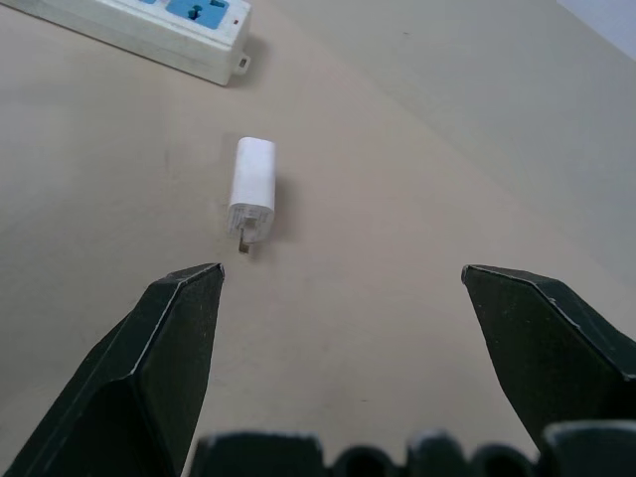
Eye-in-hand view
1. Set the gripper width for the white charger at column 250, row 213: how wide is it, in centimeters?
Around 2.3 centimeters.
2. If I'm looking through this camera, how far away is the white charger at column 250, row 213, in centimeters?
Around 21.5 centimeters.
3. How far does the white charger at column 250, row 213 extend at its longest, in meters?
Around 0.068 meters.
